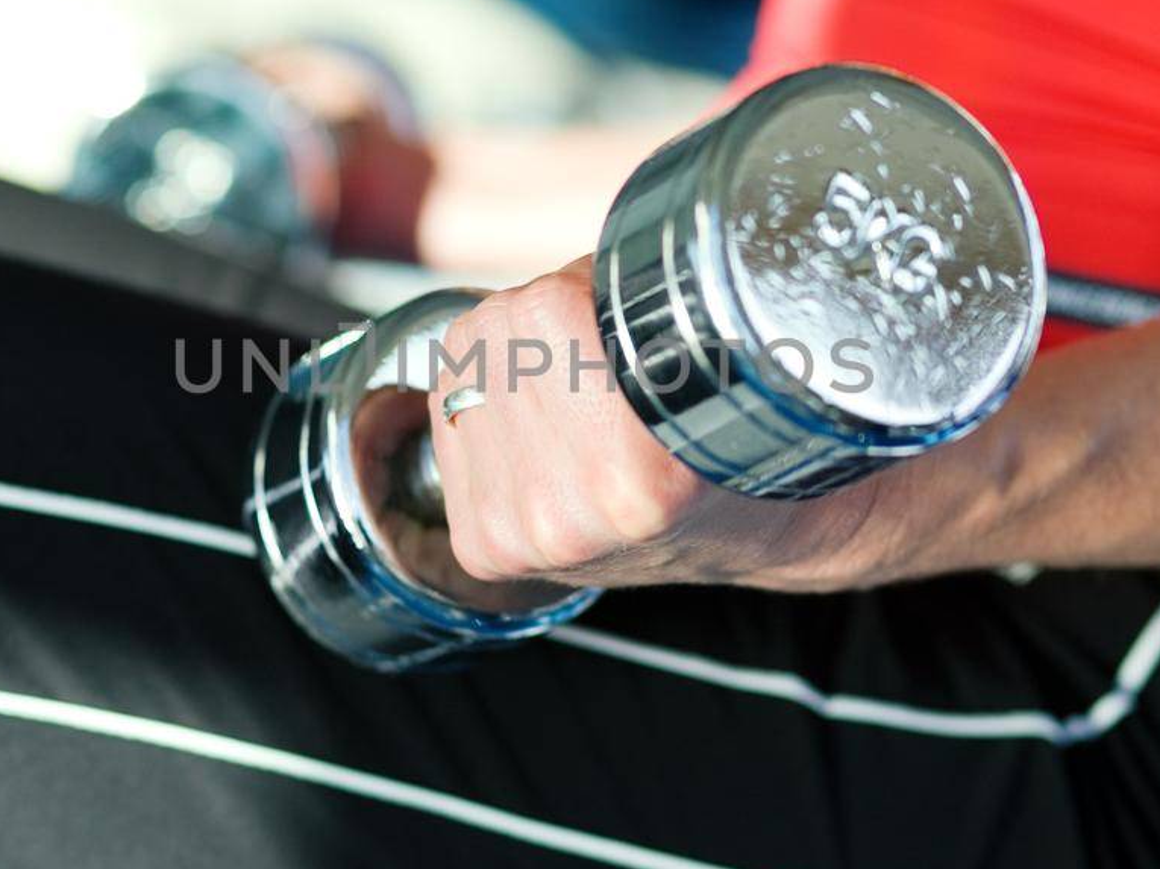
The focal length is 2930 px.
Teleop here, how wide is the chrome dumbbell near (x=707, y=337) so I can set the jaws? Use cm. Number only. -> 6.6
